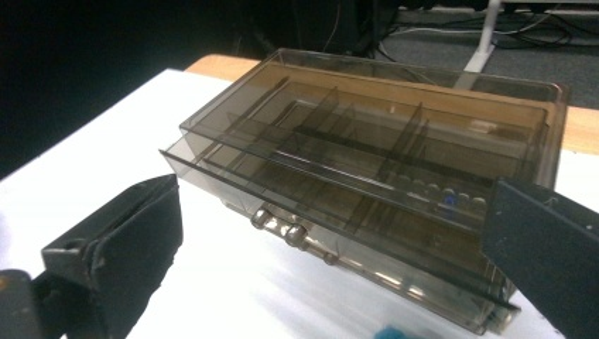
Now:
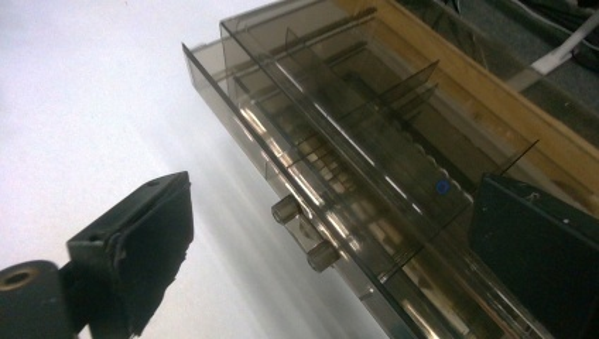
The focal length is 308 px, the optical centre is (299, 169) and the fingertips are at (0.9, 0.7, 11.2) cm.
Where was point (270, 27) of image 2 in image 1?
[214, 116]
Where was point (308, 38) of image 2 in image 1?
[247, 113]
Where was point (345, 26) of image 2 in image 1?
[270, 95]
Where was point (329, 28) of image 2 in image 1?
[260, 101]
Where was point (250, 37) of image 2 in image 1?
[203, 127]
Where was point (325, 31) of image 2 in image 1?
[258, 104]
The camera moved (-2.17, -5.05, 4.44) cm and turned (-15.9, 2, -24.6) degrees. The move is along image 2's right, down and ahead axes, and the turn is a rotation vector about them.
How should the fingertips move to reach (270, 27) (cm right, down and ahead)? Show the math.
In image 1: (214, 116)
Lens distortion: small
Corrected for the turn = (214, 116) rotated by (15.9, -2, 24.6) degrees = (246, -16)
Shift in y = -16 - 27 = -43 px
Pixels from centre = -16 - 169 = -185 px
Depth = (focal length * move down - pixels from centre * move ahead) / shift = (308 * (-5.05) - (-185) * 4.44) / (-43) = (-1555.4 - (-821.4)) / (-43) = -734 / (-43) = 17.1 cm
Right of the camera = (x - centre x) * depth / focal length = (270 - 299) * 17.1 / 308 = -1.6 cm
Down from the camera = (y - centre y) * depth / focal length = (27 - 169) * 17.1 / 308 = -7.9 cm
From the fingertips = (right, down, depth) - fingertips = (-1.6, -7.9, 17.1) - (0.9, 0.7, 11.2) = (-2.5, -8.6, 5.9) cm
Would the fingertips close on that exact spot? no
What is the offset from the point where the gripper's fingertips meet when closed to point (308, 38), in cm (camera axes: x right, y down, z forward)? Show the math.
In image 1: (247, 113)
Lens distortion: small
Corrected for the turn = (247, 113) rotated by (15.9, -2, 24.6) degrees = (281, -2)
Shift in y = -2 - 38 = -40 px
Pixels from centre = -2 - 169 = -171 px
Depth = (focal length * move down - pixels from centre * move ahead) / shift = (308 * (-5.05) - (-171) * 4.44) / (-40) = (-1555.4 - (-759.24)) / (-40) = -796.16 / (-40) = 19.9 cm
Right of the camera = (x - centre x) * depth / focal length = (308 - 299) * 19.9 / 308 = 0.6 cm
Down from the camera = (y - centre y) * depth / focal length = (38 - 169) * 19.9 / 308 = -8.5 cm
From the fingertips = (right, down, depth) - fingertips = (0.6, -8.5, 19.9) - (0.9, 0.7, 11.2) = (-0.3, -9.2, 8.7) cm
Would the fingertips close on that exact spot? no
